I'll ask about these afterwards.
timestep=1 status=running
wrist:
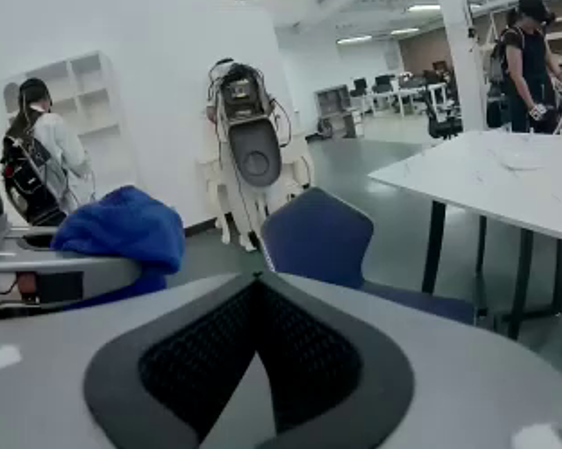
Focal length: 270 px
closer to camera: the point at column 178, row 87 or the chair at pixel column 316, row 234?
The chair at pixel column 316, row 234.
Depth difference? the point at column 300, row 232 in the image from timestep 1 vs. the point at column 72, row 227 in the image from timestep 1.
0.59 m.
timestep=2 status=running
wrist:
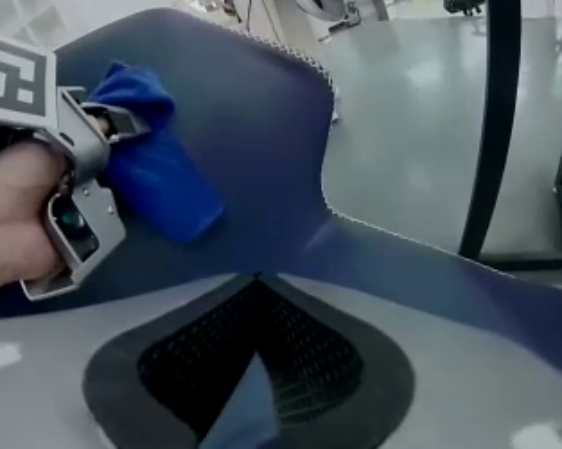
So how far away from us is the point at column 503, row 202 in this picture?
0.76 m.
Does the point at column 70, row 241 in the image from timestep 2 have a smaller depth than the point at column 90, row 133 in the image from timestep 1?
Yes.
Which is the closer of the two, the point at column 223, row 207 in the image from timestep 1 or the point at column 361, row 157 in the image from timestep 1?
The point at column 223, row 207 in the image from timestep 1.
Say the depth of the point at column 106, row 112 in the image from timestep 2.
0.18 m.
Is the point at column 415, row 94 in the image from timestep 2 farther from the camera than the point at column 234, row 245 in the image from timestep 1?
No.
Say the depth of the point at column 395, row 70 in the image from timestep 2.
1.83 m.
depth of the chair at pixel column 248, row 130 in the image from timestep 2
0.30 m.
